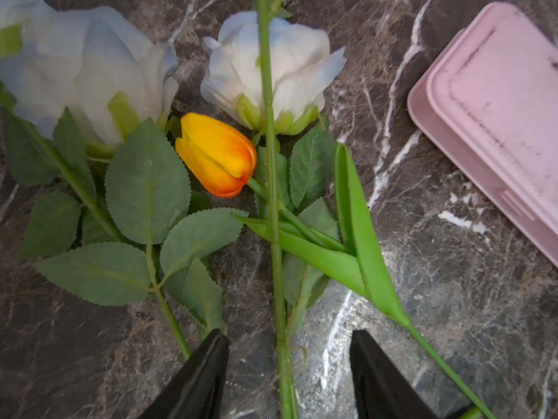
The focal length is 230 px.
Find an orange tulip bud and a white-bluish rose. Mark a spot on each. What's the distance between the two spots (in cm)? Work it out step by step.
Orange tulip bud: at (217, 153), depth ~ 11.6 cm
White-bluish rose: at (273, 65), depth ~ 11.8 cm
Gap in the image plane ~ 5.0 cm
Depth gap = 11.8 - 11.6 = 0.2 cm
Distance = sqrt(gap in the image plane**2 + depth gap**2) = sqrt(5.0**2 + 0.2**2) = 5.0 cm
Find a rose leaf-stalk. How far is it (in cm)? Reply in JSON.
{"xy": [167, 311], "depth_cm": 13.3}
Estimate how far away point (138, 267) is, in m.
0.127
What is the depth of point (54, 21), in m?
0.097
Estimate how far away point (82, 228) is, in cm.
14.0
